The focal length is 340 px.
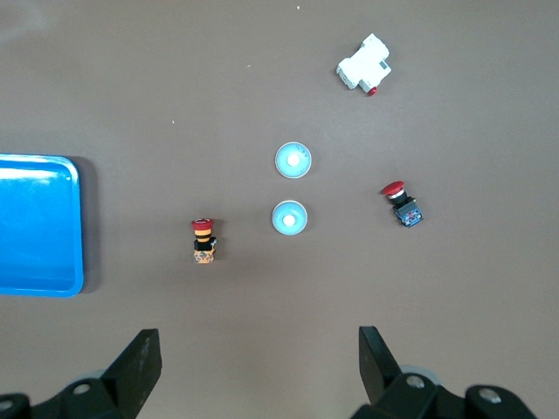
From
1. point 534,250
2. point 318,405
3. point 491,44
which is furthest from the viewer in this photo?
point 318,405

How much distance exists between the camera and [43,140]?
0.621 m

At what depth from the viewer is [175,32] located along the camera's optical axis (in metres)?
0.585

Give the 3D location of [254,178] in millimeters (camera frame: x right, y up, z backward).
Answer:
(-49, 59, -617)

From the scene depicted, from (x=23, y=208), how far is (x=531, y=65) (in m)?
0.948

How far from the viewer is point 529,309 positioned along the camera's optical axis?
62.9 centimetres

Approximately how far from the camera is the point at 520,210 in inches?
23.76

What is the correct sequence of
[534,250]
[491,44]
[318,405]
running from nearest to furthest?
[491,44]
[534,250]
[318,405]

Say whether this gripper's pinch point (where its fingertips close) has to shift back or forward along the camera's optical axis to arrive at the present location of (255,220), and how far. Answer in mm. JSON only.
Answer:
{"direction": "forward", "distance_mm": 464}

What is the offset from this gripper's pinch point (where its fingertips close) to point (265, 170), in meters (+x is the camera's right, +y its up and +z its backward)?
(-0.019, 0.133, -0.450)

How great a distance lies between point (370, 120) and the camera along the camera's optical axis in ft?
1.944

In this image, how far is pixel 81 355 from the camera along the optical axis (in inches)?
26.89

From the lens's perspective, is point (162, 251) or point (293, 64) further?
point (162, 251)

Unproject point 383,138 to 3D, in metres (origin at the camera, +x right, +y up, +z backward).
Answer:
(0.179, 0.128, -0.596)

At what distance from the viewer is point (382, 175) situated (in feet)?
1.986

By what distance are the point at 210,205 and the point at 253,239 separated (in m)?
0.101

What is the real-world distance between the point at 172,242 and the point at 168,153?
0.547ft

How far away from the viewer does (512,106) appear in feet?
1.897

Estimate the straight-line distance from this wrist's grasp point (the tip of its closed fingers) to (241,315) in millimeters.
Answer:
517

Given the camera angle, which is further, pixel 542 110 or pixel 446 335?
pixel 446 335

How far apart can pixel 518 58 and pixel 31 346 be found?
106.3cm

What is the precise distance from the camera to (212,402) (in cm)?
68.6

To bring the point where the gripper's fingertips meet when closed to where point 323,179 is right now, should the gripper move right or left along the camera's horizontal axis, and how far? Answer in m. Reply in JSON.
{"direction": "right", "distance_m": 0.087}

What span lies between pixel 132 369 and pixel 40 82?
0.683 metres

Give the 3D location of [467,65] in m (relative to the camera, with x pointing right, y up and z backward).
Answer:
(0.318, 0.249, -0.572)

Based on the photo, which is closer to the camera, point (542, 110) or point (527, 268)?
point (542, 110)

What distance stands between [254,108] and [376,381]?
54.2 centimetres
